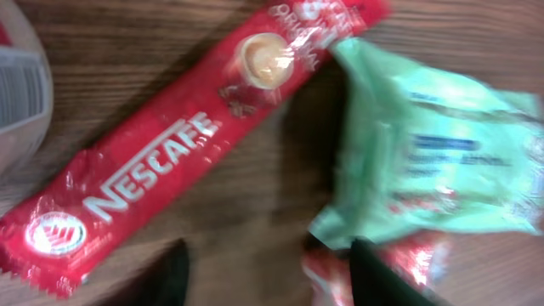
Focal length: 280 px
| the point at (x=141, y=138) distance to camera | 8.7 centimeters |
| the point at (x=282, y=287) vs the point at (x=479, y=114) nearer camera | the point at (x=479, y=114) |
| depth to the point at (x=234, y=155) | 11.0 centimeters |
